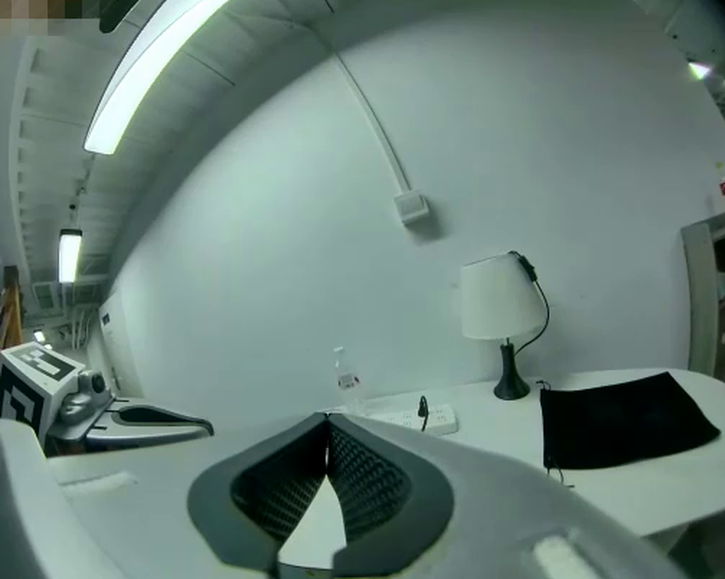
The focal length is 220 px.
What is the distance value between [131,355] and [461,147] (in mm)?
3090

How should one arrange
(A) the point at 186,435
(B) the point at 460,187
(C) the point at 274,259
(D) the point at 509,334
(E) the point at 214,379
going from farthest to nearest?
(E) the point at 214,379 → (C) the point at 274,259 → (B) the point at 460,187 → (D) the point at 509,334 → (A) the point at 186,435

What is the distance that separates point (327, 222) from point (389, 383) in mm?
602

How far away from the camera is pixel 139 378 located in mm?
1482

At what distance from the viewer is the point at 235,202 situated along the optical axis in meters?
0.890

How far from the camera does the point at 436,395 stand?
2.017 ft

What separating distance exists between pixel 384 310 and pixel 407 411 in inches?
12.37

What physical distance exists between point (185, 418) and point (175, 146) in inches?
74.99

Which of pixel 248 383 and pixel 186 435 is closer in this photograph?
pixel 186 435

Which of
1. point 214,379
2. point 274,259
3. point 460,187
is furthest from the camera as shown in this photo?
point 214,379

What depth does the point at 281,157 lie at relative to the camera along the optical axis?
0.804m

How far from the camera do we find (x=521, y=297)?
1.382ft

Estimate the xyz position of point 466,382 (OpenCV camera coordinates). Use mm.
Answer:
(333, 285, 627)

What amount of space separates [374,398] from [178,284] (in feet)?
4.315

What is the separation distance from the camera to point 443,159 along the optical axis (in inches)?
24.69

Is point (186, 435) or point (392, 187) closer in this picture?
point (186, 435)

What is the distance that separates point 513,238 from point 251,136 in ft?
3.765

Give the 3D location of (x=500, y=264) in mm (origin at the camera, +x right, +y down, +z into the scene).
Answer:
(302, -58, 446)

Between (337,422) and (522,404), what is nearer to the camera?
(337,422)

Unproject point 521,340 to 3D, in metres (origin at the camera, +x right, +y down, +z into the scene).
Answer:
(0.461, 0.137, 0.558)

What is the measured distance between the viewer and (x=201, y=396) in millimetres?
1068

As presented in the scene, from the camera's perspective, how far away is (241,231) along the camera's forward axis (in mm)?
884

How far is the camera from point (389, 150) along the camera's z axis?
67.3cm
